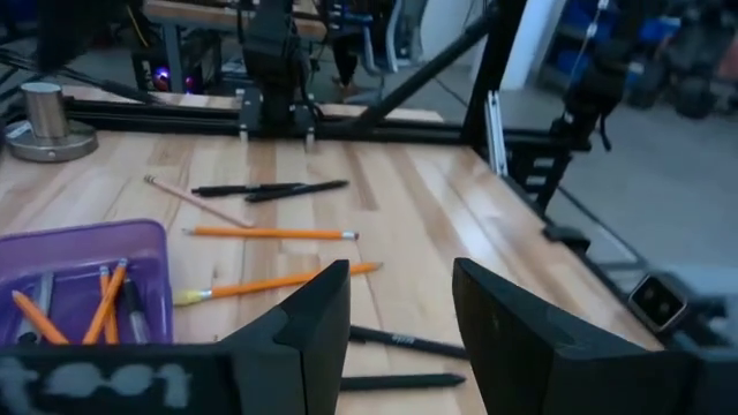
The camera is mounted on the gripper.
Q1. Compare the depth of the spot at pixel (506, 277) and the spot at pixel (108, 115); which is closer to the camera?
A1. The spot at pixel (506, 277)

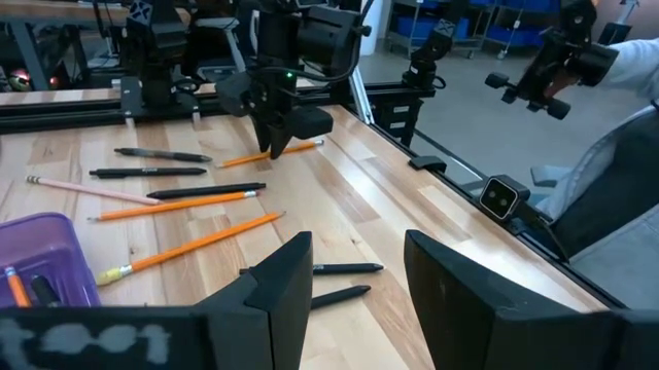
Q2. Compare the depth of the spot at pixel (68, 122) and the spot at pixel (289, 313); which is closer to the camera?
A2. The spot at pixel (289, 313)

